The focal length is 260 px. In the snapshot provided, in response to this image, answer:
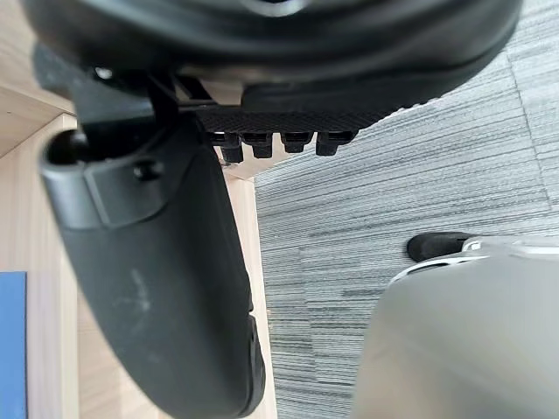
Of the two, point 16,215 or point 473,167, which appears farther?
point 473,167

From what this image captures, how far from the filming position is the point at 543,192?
0.441 m

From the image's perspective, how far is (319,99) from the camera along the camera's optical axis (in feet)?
0.196

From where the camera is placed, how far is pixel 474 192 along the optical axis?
1.614 feet

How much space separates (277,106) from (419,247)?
53.9 cm

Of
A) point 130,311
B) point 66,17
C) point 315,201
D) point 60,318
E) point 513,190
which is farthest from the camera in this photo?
point 315,201

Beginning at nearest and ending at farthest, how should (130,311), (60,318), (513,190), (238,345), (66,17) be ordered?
(66,17)
(130,311)
(238,345)
(60,318)
(513,190)

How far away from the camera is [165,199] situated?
0.184 feet

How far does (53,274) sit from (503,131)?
74.0 centimetres

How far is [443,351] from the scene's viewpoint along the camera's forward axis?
15.7 cm

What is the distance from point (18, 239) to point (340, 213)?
56.1 cm

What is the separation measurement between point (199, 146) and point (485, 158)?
1.953 feet

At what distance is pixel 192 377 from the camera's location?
76mm

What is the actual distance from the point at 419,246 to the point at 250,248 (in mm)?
394

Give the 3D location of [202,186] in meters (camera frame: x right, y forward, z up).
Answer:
(-0.019, 0.065, 0.006)

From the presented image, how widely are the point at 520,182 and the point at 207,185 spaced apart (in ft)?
1.965

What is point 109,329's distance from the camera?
64 mm

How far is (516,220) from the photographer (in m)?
0.456

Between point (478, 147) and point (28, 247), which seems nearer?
point (28, 247)

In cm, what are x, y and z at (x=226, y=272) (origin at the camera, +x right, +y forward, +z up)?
(-1.5, 7.3, -1.8)

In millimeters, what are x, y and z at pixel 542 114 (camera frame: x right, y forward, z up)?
(470, 452, 170)

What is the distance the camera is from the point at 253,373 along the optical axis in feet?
0.301

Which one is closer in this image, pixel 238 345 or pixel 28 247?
pixel 238 345
